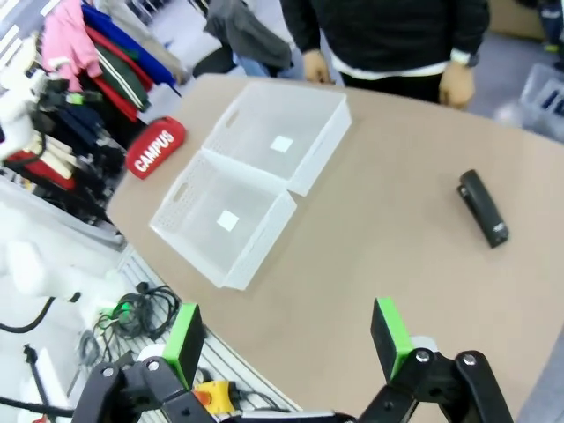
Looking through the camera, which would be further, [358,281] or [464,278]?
[358,281]

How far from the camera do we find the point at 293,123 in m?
0.713

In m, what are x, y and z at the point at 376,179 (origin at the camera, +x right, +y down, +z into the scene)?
(0.170, -0.069, 0.556)

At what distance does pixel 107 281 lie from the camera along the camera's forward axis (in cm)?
94.3

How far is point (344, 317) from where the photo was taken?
0.481m

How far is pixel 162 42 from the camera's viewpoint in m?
4.250

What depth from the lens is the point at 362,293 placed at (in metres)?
0.483

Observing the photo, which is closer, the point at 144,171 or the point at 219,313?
the point at 219,313

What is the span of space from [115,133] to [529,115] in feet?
8.147

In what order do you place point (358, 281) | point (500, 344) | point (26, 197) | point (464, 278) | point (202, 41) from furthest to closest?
point (202, 41) → point (26, 197) → point (358, 281) → point (464, 278) → point (500, 344)

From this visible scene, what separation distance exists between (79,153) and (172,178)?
4.455ft

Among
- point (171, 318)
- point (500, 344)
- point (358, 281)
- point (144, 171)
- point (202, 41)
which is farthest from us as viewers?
point (202, 41)

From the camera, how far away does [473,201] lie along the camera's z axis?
0.412 m

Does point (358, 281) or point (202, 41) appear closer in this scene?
point (358, 281)

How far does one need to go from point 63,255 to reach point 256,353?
5.680 feet

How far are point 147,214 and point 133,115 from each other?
49.60 inches

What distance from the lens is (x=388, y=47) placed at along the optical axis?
2.110ft

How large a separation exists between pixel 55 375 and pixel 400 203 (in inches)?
48.57

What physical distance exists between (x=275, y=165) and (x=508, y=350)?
22.18 inches

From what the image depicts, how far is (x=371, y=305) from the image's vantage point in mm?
469

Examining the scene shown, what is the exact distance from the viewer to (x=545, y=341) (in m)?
0.314

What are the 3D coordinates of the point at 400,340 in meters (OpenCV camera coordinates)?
(0.041, 0.043, 0.101)

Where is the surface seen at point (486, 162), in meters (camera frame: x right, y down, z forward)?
(0.348, -0.094, 0.465)
